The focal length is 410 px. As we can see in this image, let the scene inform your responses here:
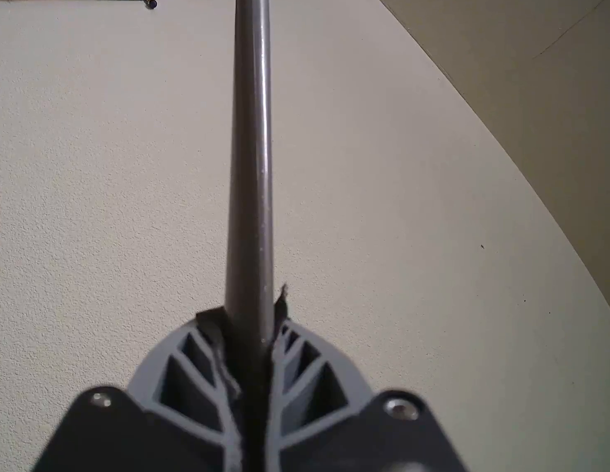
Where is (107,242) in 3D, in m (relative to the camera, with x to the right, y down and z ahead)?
(-0.285, 0.011, 0.555)

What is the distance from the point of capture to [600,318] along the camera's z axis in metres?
1.639

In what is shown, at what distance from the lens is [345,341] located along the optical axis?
0.749m

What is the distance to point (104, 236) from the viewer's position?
1.823ft

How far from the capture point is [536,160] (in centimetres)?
175.3

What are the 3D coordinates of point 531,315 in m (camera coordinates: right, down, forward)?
(0.689, 0.242, 1.241)

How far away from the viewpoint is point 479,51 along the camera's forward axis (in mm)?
1727

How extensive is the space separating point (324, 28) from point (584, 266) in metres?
1.519

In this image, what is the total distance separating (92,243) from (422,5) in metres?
1.857

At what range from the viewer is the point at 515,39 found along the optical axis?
1.621 metres

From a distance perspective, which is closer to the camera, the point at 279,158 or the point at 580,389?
the point at 279,158

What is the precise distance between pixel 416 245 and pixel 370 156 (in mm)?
268

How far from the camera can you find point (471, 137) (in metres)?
1.665

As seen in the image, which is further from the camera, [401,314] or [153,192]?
[401,314]

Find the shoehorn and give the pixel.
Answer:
[249, 108]

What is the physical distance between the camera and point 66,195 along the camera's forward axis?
54.6cm

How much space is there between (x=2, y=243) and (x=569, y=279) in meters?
1.843

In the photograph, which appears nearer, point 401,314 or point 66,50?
point 66,50
